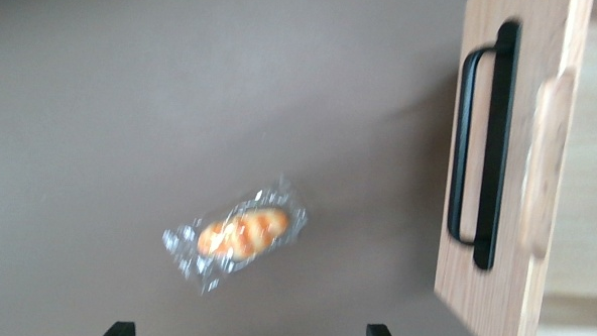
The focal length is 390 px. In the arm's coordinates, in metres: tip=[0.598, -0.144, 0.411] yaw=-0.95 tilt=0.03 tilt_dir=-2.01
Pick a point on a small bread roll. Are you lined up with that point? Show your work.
Small bread roll: at (241, 237)
Going straight down, the gripper lands at: (262, 168)
Gap right in the image ≈ -0.029 m
Gap up in the image ≈ -0.086 m
Image right, in the arm's axes = (cos(yaw), sin(yaw)) = (cos(-0.95), sin(-0.95)) = (0.582, -0.813)
Image up, in the arm's axes = (-sin(yaw), cos(yaw)) = (0.813, 0.582)
Move = gap right × image right + gap up × image up = -0.029 × (0.582, -0.813) + (-0.086) × (0.813, 0.582) = (-0.087, -0.026) m
Target = tip + move = (0.598, -0.144) + (-0.087, -0.026) = (0.511, -0.170) m
Distance to move = √((-0.087)² + (-0.026)²) = 0.091 m
Lined up (within 0.02 m)? 0.091 ≥ 0.02, so no
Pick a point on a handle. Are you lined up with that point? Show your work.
Handle: at (506, 48)
Going straight down, the gripper lands at: (262, 168)
Gap right in the image ≈ 0.197 m
Gap up in the image ≈ 0.126 m
Image right, in the arm's axes = (cos(yaw), sin(yaw)) = (cos(-0.95), sin(-0.95)) = (0.582, -0.813)
Image up, in the arm's axes = (-sin(yaw), cos(yaw)) = (0.813, 0.582)
Move = gap right × image right + gap up × image up = 0.197 × (0.582, -0.813) + 0.126 × (0.813, 0.582) = (0.217, -0.087) m
Target = tip + move = (0.598, -0.144) + (0.217, -0.087) = (0.815, -0.231) m
Distance to move = √(0.217² + (-0.087)²) = 0.234 m
Lined up (within 0.02 m)? 0.234 ≥ 0.02, so no
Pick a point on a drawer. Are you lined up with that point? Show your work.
Drawer: at (517, 270)
Going straight down, the gripper lands at: (262, 168)
Gap right in the image ≈ 0.195 m
Gap up in the image ≈ -0.040 m
Image right, in the arm's axes = (cos(yaw), sin(yaw)) = (cos(-0.95), sin(-0.95)) = (0.582, -0.813)
Image up, in the arm's axes = (-sin(yaw), cos(yaw)) = (0.813, 0.582)
Move = gap right × image right + gap up × image up = 0.195 × (0.582, -0.813) + (-0.040) × (0.813, 0.582) = (0.081, -0.182) m
Target = tip + move = (0.598, -0.144) + (0.081, -0.182) = (0.679, -0.326) m
Distance to move = √(0.081² + (-0.182)²) = 0.199 m
Lined up (within 0.02 m)? 0.199 ≥ 0.02, so no
